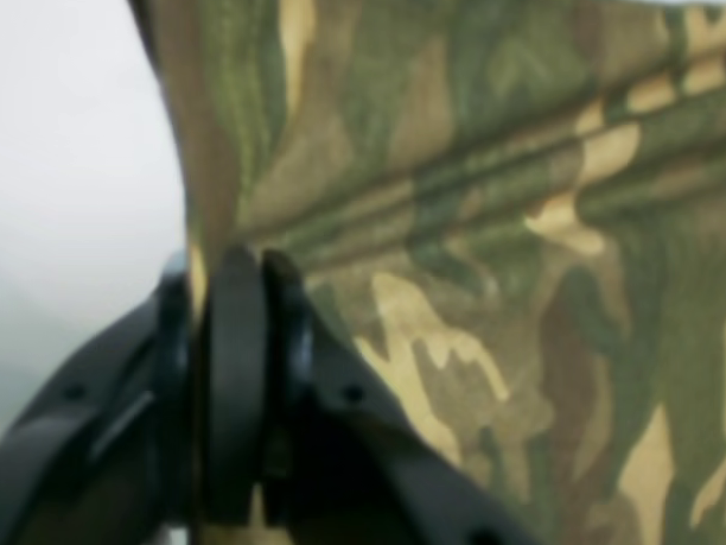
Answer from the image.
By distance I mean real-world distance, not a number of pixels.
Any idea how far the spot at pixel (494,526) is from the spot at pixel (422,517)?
0.3 in.
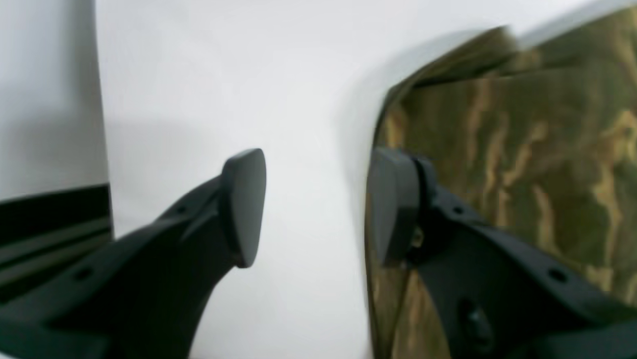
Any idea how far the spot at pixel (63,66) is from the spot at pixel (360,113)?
14.1 in.
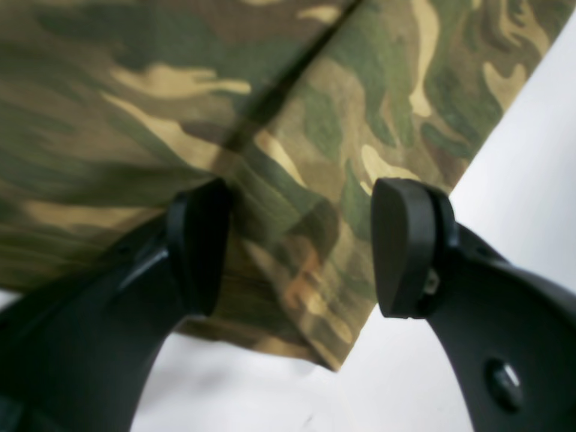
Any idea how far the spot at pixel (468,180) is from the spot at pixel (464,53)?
2.5 in.
